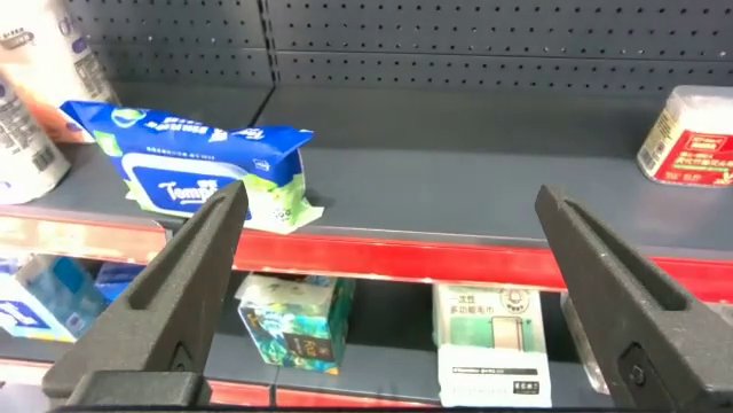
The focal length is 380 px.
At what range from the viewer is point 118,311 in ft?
0.233

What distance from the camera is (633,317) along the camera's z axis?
74mm

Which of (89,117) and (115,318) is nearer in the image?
(115,318)

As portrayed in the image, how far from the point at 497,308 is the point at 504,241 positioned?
13.51 inches

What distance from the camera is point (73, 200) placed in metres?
0.385

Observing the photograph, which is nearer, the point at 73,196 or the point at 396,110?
the point at 73,196

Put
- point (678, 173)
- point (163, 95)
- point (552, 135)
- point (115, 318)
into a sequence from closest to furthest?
1. point (115, 318)
2. point (678, 173)
3. point (552, 135)
4. point (163, 95)

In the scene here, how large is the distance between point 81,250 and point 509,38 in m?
0.577

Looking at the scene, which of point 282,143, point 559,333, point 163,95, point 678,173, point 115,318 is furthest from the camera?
point 559,333

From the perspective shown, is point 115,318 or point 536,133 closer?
point 115,318

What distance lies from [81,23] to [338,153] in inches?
18.33

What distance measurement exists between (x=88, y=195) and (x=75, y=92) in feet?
0.432

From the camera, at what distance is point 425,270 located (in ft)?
1.156

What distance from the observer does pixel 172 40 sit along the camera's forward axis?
1.831ft

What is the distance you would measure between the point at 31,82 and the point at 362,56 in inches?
15.43

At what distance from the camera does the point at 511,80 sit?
537 mm

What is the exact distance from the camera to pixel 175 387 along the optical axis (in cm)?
5.7

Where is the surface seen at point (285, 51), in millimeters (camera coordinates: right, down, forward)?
(-117, -237, 548)

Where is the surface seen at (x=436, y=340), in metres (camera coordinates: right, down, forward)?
(0.126, 0.224, 0.659)

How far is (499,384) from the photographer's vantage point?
1.927 ft

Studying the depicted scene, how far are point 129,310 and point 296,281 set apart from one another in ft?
1.643

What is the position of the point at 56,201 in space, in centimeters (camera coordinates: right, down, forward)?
(-31.9, -1.2, 38.5)

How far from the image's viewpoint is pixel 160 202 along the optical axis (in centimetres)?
34.5
